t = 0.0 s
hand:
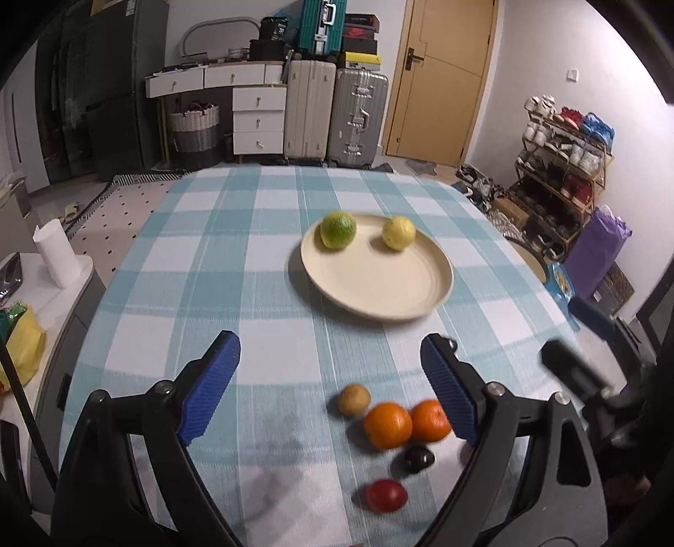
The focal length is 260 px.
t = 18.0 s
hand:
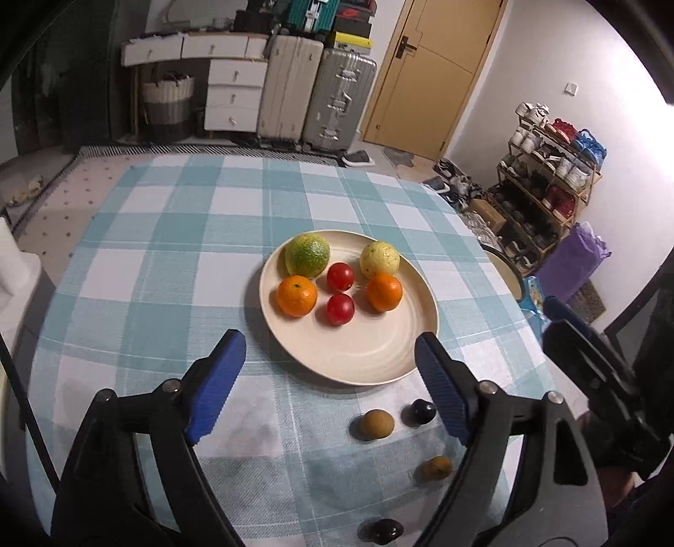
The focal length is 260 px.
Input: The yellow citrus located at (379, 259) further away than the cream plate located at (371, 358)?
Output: Yes
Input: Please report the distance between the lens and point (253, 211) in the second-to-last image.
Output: 45.2 centimetres
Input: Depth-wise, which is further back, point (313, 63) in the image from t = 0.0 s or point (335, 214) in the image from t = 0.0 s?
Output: Point (313, 63) in the image from t = 0.0 s
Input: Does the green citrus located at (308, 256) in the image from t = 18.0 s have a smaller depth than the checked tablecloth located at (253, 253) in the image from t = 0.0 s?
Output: Yes
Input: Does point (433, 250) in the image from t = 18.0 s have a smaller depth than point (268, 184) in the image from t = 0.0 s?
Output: Yes
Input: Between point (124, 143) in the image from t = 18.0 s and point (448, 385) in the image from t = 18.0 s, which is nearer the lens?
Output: Point (448, 385) in the image from t = 18.0 s
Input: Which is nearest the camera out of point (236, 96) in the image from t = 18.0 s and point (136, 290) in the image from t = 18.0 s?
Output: Point (136, 290) in the image from t = 18.0 s
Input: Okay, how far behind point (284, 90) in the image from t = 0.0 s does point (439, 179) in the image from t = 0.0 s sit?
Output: 63.2 centimetres
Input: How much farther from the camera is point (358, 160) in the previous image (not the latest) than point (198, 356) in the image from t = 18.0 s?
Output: 168.8 centimetres
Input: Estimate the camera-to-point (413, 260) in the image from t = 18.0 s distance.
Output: 41.5 centimetres
